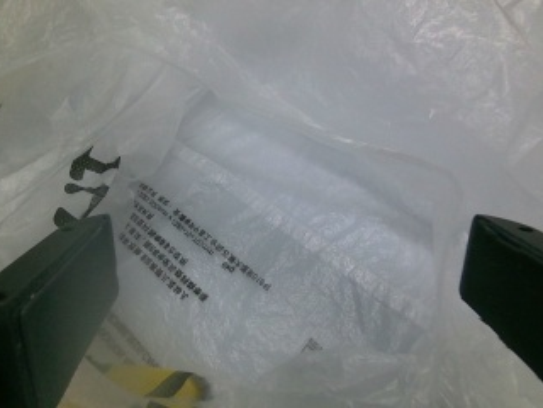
How far off is the surface at (387, 107) from whoever took this picture? -> roughly 7.5 inches
Please determine how far apart the bag at (277, 230) and the surface at (387, 107) are. -> roughly 3.4 inches
Find which of the surface at (518, 330) and the surface at (284, 211) lies farther from the camera. -> the surface at (284, 211)
Range to the bag at (277, 230)? -> roughly 6.5 inches
Is the gap between the camera and the surface at (245, 306) smaller than 9 inches? -> yes
whats closer to the camera the surface at (350, 97) or the surface at (33, 82) -> the surface at (350, 97)
I'd like the distance from the camera to the surface at (411, 96). -> roughly 7.5 inches
Quick check: how far is the surface at (284, 211) from the surface at (411, 96)? -> roughly 3.5 inches
